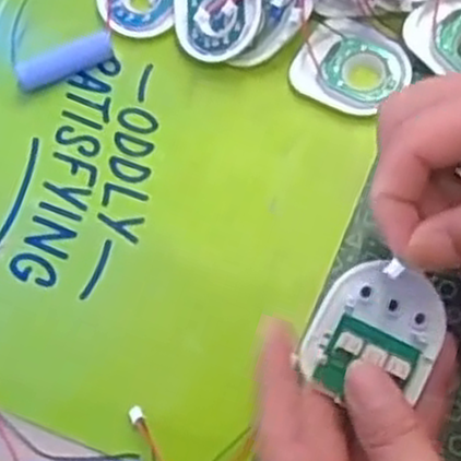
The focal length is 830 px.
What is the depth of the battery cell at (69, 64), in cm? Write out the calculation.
Edge pixels: (17, 81), (111, 40)
True size: about 5.3 cm
Apparent size = sqrt((111 - 17)^2 + (81 - 40)^2) = 103 px
Distance from the camera = focal length * true size / apparent size = 830 * 5.3 / 103 = 42.7 cm
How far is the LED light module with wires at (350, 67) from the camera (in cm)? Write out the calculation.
Edge pixels: (315, 27), (410, 83)
True size: about 5.5 cm
Apparent size = sqrt((410 - 315)^2 + (83 - 27)^2) = 110 px
Distance from the camera = focal length * true size / apparent size = 830 * 5.5 / 110 = 41.5 cm
